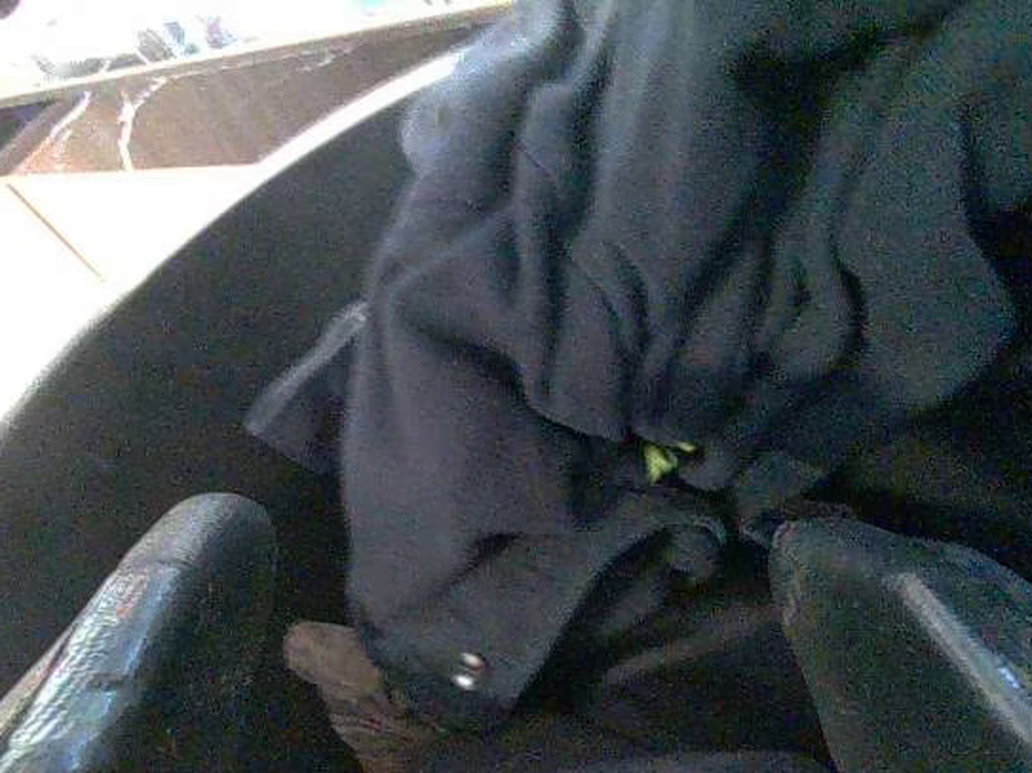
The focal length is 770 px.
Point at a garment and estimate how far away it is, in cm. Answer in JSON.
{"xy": [692, 223], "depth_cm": 13.9}
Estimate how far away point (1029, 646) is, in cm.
6.4
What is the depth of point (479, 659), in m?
0.203
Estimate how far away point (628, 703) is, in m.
0.197
